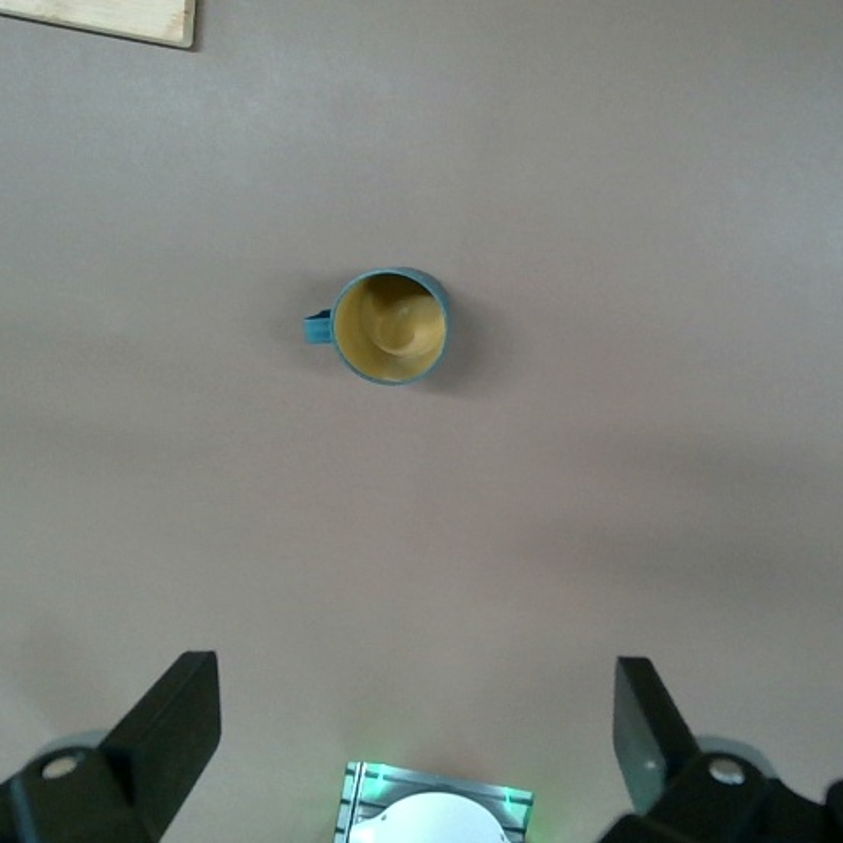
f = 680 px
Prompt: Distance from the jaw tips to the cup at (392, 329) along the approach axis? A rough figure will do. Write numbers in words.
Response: forty-two centimetres

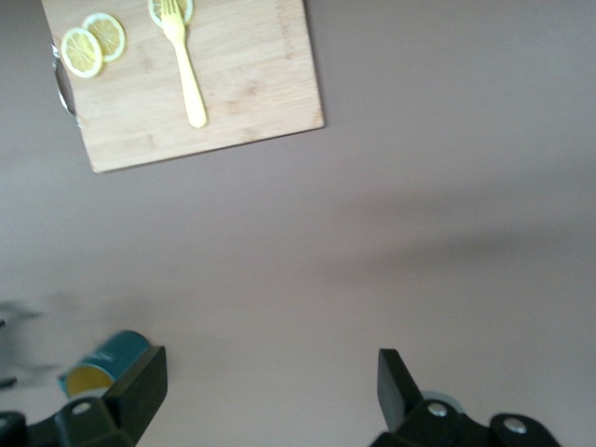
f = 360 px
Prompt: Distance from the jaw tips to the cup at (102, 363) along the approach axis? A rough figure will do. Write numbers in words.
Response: thirty-two centimetres

